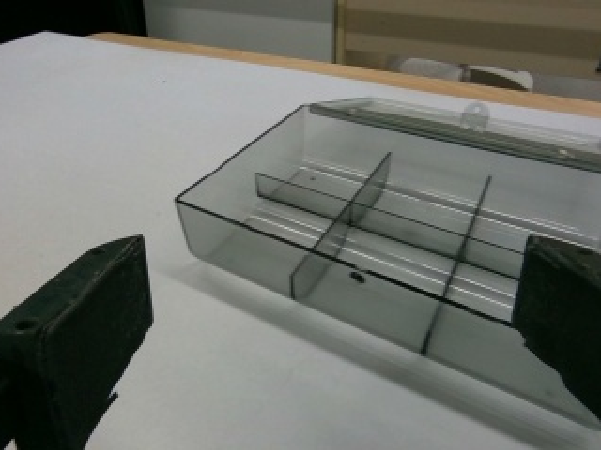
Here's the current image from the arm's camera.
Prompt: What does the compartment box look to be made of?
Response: Clear, smoky plastic

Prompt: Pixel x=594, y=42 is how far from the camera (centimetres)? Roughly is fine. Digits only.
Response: 113

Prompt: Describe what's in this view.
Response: A transparent compartment box sits on a white table, with two dark gripper fingers at the left and right edges of the frame.

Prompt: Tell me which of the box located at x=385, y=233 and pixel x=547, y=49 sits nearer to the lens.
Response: box located at x=385, y=233

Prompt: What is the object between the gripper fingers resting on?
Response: The clear divided box is resting on a white tabletop.

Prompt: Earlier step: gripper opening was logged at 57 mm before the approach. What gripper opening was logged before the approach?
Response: 57 mm

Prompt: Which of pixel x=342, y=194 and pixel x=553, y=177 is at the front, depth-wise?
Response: pixel x=553, y=177

